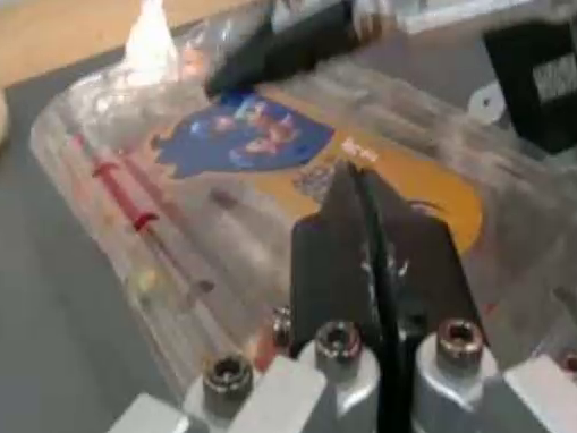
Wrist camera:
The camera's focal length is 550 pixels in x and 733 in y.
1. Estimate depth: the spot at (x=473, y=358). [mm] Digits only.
89
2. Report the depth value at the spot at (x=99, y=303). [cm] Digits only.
18.7
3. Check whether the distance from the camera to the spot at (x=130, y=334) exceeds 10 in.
no
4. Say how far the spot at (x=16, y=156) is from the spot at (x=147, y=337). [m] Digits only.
0.146
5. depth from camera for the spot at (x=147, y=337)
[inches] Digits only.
6.8
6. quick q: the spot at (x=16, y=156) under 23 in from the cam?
yes
